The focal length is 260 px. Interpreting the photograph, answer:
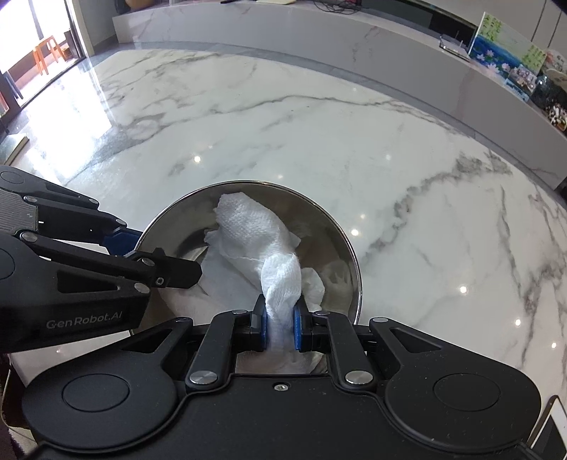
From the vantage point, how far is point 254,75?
36.1cm

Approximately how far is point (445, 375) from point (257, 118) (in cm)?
31.9

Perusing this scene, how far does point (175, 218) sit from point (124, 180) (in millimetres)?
172

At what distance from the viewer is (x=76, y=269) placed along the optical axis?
0.075 meters

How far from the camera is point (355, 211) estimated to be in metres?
0.241

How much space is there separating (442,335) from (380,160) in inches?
7.63

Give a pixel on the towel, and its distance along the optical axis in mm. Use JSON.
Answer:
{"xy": [255, 226], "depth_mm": 138}

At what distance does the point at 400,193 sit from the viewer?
0.254 metres

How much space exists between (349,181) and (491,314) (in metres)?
0.201

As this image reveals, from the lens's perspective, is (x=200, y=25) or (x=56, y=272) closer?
(x=56, y=272)

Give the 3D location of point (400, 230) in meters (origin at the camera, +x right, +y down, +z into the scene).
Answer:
(0.111, -0.008, 0.233)

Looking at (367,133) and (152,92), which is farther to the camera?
(152,92)

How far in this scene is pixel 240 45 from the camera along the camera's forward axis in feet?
4.136

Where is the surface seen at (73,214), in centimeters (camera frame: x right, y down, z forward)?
(-11.2, -1.3, 10.9)

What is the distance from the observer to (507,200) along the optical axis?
26.1cm

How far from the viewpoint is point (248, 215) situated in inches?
5.50

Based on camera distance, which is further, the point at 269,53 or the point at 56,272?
the point at 269,53

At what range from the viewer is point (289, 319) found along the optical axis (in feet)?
0.385
